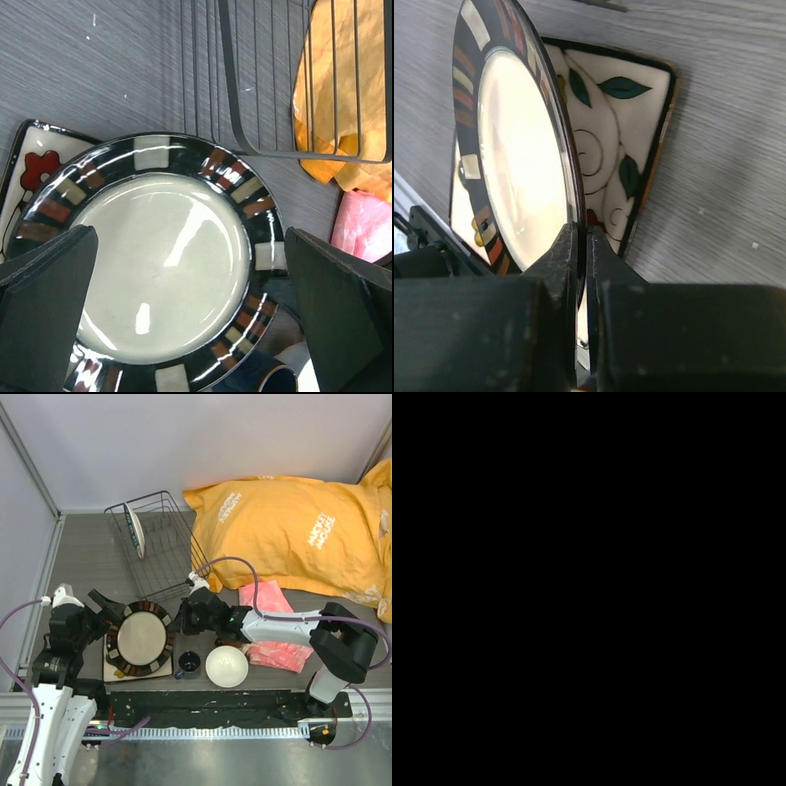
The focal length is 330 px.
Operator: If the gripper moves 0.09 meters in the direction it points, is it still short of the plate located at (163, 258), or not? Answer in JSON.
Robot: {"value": false}
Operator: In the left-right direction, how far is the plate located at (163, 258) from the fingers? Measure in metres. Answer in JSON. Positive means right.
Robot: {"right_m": -0.024}
